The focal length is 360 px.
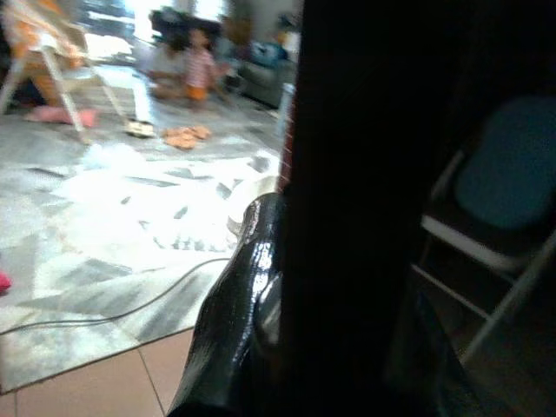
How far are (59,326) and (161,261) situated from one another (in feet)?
1.306

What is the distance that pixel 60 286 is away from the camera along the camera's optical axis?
118.2 centimetres

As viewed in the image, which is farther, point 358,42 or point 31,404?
point 31,404

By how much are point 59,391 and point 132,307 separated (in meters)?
0.301

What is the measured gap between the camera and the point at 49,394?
2.900ft

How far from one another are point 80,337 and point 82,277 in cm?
26.5

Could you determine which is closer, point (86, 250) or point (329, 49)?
point (329, 49)

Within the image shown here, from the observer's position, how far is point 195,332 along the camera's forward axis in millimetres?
81

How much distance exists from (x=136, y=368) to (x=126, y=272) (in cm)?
41.0

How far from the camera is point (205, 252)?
1.462m

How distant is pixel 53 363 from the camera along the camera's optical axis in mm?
954

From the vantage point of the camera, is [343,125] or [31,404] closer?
[343,125]

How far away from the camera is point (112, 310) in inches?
44.59

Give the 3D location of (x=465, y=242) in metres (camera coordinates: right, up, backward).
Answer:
(0.577, -0.111, -1.091)

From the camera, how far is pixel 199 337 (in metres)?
0.066

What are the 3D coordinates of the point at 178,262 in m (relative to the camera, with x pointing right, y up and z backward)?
(-0.386, -0.216, -1.377)

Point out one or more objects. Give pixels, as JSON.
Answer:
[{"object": "pink cushion", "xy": [61, 115]}, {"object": "marbled pale floor", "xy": [114, 200]}]

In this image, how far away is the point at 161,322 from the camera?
3.679ft
